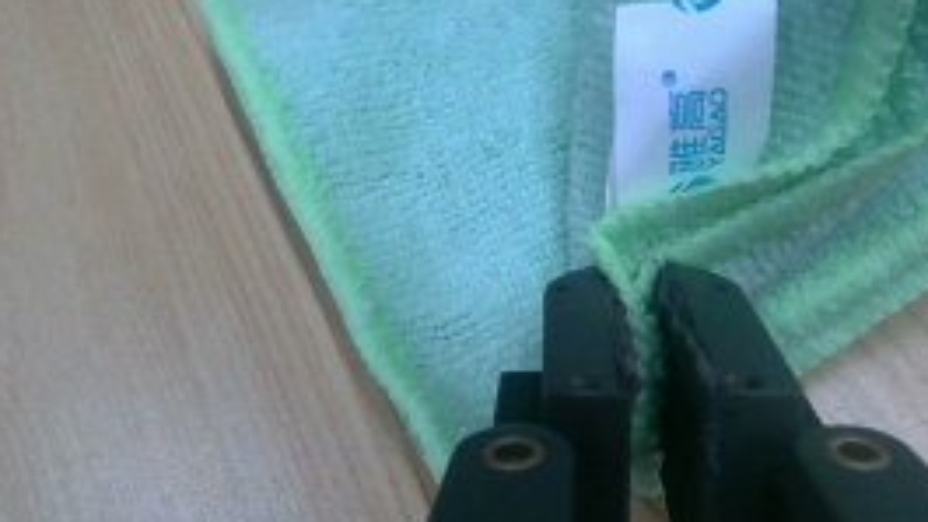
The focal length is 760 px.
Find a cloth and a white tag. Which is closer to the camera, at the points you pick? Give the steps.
Cloth: at (414, 36), depth ≈ 14.4 cm
White tag: at (698, 47), depth ≈ 10.1 cm
Compare the depths: 10.1 < 14.4
Closer: white tag
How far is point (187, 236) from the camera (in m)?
0.142
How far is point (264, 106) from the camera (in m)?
0.142
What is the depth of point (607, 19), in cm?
11.8
